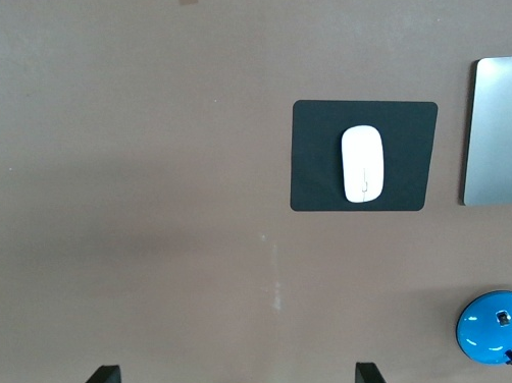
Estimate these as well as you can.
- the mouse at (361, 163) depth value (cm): 55.9
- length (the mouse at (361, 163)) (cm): 10.8
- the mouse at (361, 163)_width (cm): 6.0
